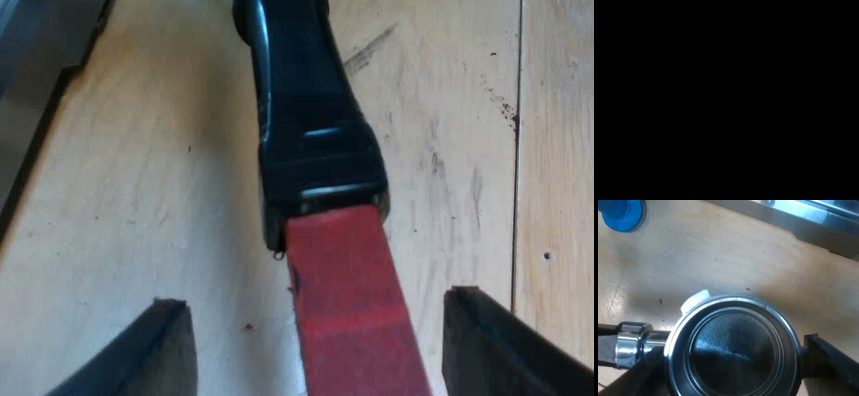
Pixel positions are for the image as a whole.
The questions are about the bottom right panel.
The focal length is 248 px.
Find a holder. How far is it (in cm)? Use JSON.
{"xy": [732, 300], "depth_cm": 10.8}
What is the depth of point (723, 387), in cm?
11.9
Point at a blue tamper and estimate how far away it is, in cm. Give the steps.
Location: (622, 214)
Endpoints: (602, 216), (645, 216)
Size in the image = 645 - 602 = 43 px
Physical size ≈ 4.8 cm
Depth = focal length * physical size / size in the image = 248 * 4.8 / 43 = 27.7 cm
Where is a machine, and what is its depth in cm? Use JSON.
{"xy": [809, 220], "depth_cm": 21.2}
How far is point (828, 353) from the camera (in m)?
0.09
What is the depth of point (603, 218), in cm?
28.8
